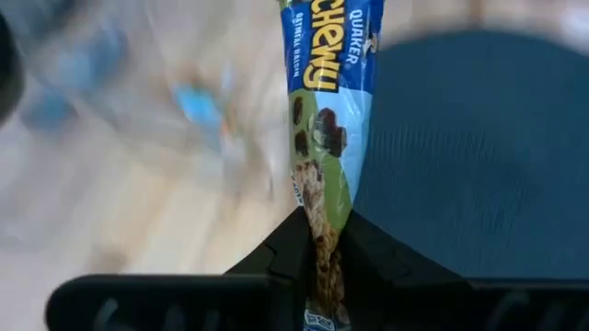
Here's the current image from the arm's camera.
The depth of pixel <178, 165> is 25.7 centimeters.
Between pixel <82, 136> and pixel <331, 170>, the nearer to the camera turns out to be pixel <331, 170>.
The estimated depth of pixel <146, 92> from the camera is 29.8 centimeters.
